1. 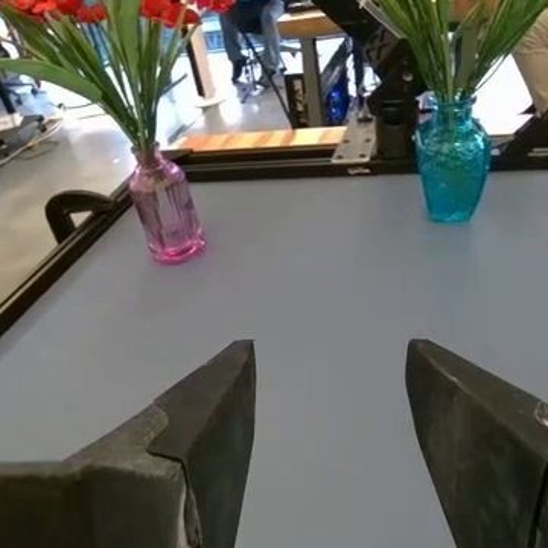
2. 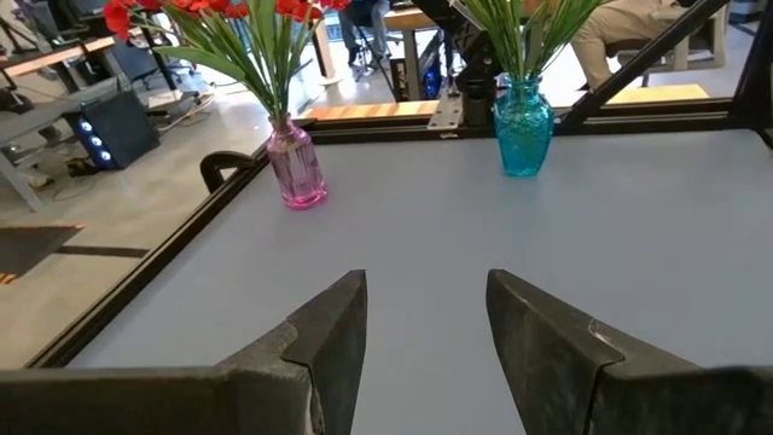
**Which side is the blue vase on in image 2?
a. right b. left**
a.

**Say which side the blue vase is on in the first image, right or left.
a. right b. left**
a.

